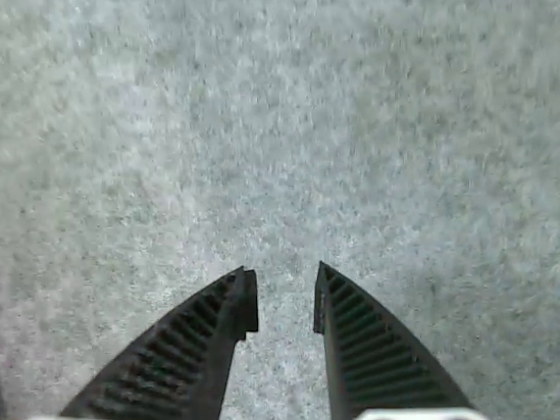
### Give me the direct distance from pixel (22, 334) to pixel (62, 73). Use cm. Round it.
Roughly 13 cm.

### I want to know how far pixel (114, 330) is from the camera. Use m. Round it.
Roughly 0.22 m.

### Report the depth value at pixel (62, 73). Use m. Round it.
Approximately 0.22 m.

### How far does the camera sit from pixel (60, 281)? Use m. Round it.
Its depth is about 0.23 m.

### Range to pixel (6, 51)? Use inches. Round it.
It's roughly 9 in from the lens.

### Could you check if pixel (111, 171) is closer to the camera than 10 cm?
no

